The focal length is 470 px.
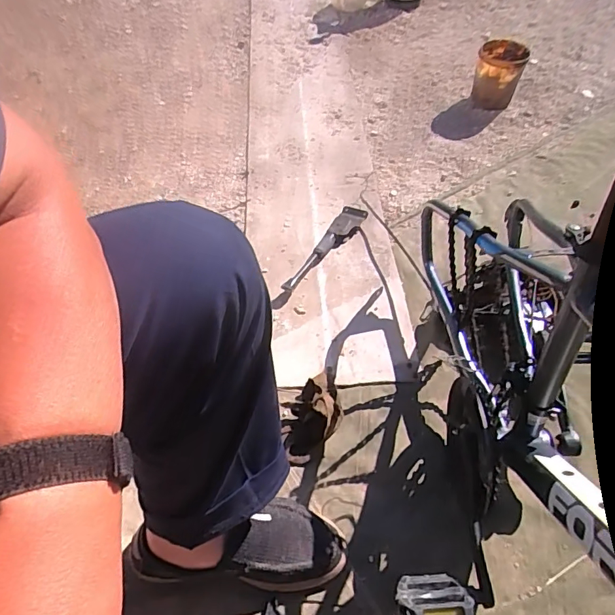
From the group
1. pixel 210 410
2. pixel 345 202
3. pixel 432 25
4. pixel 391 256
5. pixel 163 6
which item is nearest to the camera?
pixel 210 410

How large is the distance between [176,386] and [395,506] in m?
0.445

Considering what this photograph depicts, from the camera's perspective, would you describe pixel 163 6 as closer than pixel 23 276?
No

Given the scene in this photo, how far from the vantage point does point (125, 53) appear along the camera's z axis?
1.510 meters

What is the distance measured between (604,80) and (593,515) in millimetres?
1151

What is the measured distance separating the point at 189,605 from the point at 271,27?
1.580 m

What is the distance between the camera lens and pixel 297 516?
60.7 cm

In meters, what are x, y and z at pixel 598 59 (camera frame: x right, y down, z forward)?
(0.741, -0.631, 1.189)

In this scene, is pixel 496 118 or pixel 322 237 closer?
pixel 322 237

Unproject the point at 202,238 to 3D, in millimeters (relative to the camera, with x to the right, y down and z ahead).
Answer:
(-71, -47, 318)

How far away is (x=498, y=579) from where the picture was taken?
0.587 m

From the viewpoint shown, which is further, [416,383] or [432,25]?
[432,25]

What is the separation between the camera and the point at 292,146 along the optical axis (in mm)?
1131

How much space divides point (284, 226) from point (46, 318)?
0.797 metres

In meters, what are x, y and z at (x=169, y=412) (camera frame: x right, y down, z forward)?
(-0.100, 0.076, 0.339)

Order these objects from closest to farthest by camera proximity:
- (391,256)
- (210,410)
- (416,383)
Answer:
1. (210,410)
2. (416,383)
3. (391,256)

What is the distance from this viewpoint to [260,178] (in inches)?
42.61

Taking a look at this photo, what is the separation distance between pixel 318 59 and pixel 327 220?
0.653m

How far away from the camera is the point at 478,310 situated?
2.494 feet

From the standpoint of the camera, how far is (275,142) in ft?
3.820

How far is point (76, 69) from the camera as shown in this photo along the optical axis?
1.477 metres

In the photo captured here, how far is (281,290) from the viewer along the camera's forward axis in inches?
34.03

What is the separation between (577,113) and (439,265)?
55.5 cm
